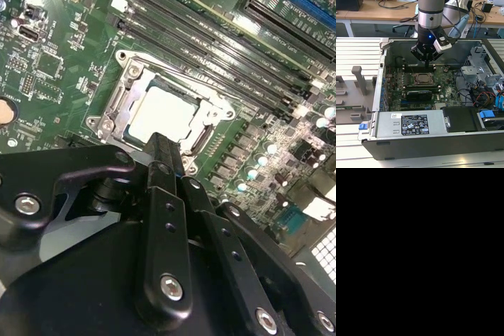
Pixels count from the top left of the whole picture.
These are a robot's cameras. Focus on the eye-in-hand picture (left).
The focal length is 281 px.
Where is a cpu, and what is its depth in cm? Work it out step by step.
Location: (161, 113)
Edges: (137, 108), (188, 132)
Apparent size = √((188 - 137)² + (132 - 108)²) = 56 px
Physical size ≈ 4.5 cm
Distance from the camera = focal length × physical size / apparent size = 281 × 4.5 / 56 = 22.6 cm
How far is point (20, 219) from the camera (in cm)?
6.5
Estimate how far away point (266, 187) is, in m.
0.257
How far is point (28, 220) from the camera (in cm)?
6.6
